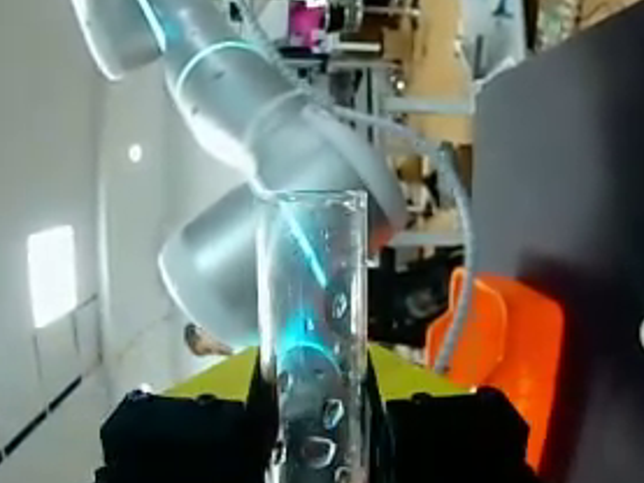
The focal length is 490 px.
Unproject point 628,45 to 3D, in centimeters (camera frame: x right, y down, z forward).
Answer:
(22.6, -13.3, 28.8)

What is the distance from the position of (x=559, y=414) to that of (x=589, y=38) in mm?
332

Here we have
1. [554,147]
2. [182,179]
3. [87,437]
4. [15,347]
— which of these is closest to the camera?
[554,147]

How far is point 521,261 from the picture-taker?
501mm

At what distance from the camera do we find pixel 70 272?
318.8 centimetres

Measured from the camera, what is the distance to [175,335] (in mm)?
5434

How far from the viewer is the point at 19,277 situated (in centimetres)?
255.0

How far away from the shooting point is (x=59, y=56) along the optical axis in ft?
9.304

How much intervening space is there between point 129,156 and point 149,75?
975 mm

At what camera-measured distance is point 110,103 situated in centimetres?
364.2

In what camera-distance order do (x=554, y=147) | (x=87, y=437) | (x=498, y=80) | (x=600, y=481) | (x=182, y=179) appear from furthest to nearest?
1. (x=182, y=179)
2. (x=87, y=437)
3. (x=498, y=80)
4. (x=554, y=147)
5. (x=600, y=481)

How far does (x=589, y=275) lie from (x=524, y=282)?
0.129 meters

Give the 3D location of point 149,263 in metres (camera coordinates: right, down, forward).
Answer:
(-1.748, 0.261, 4.854)

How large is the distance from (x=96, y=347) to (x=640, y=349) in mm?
4057

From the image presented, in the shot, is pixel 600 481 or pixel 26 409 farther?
pixel 26 409

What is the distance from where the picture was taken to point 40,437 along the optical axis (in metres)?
2.647

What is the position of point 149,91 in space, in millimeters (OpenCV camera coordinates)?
(-1749, -1483, 4624)

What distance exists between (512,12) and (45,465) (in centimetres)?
369.0

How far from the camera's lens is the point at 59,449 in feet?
9.410

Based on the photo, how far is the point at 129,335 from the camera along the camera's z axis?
4.252 metres

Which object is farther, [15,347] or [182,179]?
[182,179]

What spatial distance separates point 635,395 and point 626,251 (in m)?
0.107
